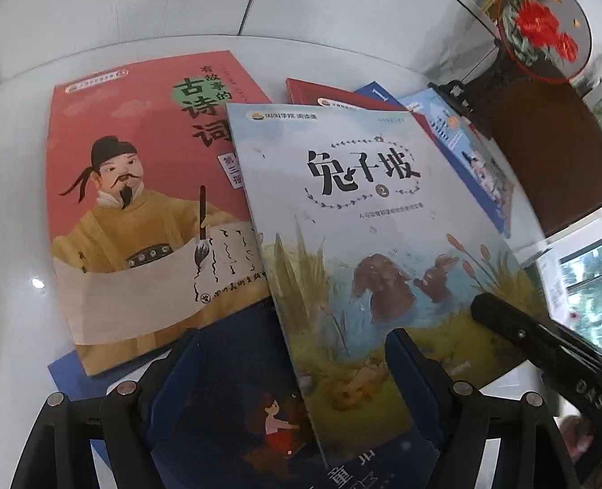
What's the length of the vector from the dark navy book at (297, 452) to pixel (391, 245)?
5.0 in.

From where the camera stands, is pixel (381, 354) or pixel (337, 84) closer?
Pixel (381, 354).

Is the robed scholar at (141, 201) more in the foreground than pixel (407, 148)? Write 1 for yes and 0 for no.
1

Tell me the distance from the camera to the dark navy book at (297, 452).
4.3 in.

Along the viewing direction, how far away is pixel (311, 359)?
4.8 in.

